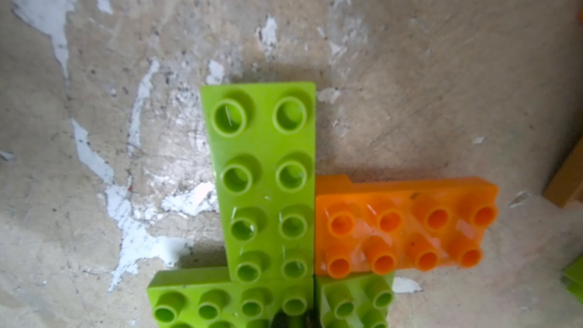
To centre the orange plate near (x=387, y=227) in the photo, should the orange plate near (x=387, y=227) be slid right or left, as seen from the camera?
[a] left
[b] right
a
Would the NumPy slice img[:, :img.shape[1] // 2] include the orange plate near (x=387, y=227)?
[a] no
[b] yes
a
